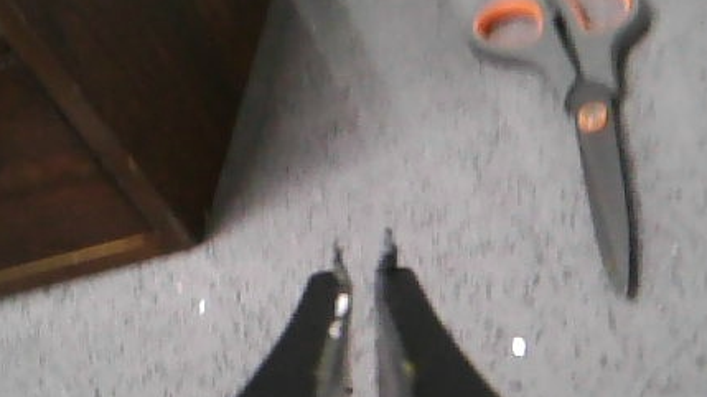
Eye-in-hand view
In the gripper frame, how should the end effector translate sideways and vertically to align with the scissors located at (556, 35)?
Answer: Move the gripper 8.9 cm to the right and 2.3 cm down.
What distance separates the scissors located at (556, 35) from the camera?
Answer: The depth is 35.3 cm.
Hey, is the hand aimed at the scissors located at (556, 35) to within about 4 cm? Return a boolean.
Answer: false
